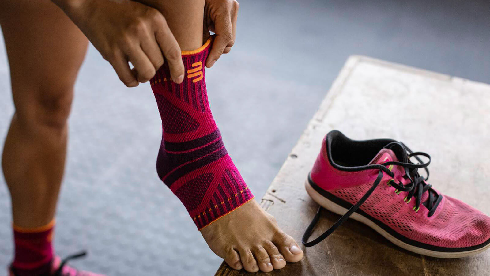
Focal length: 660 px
- farther from camera: the pink ankle sock seen at 195,145 than the point at 488,150?
1. No
2. Yes
- 1. No
- Which one's nearer, the point at 278,205 or the point at 133,78?
1. the point at 278,205
2. the point at 133,78
- 2. the point at 133,78
- the depth at the point at 20,11?
1. 138 centimeters
2. 81 centimeters
- 2. 81 centimeters
- Estimate how far the point at 20,11 lies from the pink ankle sock seen at 195,145 in the physical scene.
1. 27 centimeters
2. 8 centimeters
3. 4 centimeters
4. 15 centimeters
- 1. 27 centimeters
